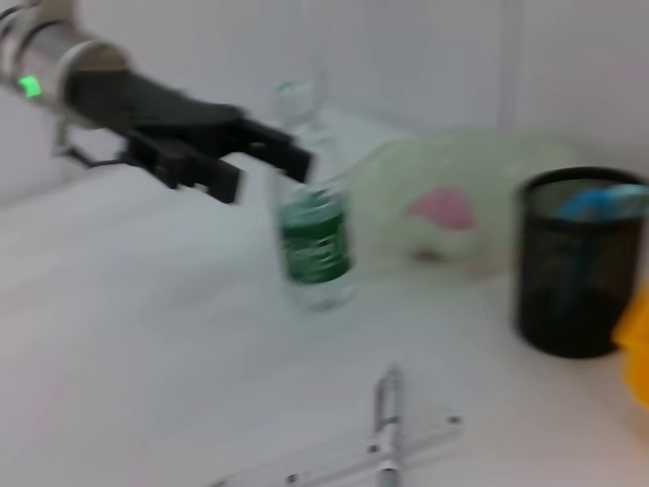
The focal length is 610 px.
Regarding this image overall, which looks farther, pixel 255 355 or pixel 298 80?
pixel 298 80

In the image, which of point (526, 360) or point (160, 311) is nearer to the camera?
point (526, 360)

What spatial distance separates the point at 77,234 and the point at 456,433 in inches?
20.13

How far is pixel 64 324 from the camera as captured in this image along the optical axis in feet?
1.792

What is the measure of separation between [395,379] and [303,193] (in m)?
0.150

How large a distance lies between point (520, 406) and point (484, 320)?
0.091 m

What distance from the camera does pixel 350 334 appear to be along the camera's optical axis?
18.65 inches

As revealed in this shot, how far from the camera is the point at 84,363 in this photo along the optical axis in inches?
19.34

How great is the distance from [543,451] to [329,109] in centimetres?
72.2

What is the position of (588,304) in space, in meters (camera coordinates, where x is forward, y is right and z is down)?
(0.392, 0.163, 0.038)

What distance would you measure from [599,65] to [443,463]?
1.326 ft

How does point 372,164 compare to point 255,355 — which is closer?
point 255,355

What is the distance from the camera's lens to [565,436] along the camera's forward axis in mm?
360

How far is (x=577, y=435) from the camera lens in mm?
359

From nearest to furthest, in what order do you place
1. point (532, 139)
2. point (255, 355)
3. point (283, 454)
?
point (283, 454) < point (255, 355) < point (532, 139)

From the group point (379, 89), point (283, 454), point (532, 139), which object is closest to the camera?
point (283, 454)

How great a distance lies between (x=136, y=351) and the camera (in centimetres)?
49.5

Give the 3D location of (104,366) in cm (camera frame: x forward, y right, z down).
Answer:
(48.3, -17.7, 9.5)

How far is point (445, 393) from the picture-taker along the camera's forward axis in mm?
404

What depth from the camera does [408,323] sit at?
476 millimetres

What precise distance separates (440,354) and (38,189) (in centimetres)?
65.2

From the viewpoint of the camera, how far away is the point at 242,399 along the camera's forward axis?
428mm

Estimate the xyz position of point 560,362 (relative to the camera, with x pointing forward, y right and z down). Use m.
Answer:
(0.414, 0.153, 0.079)
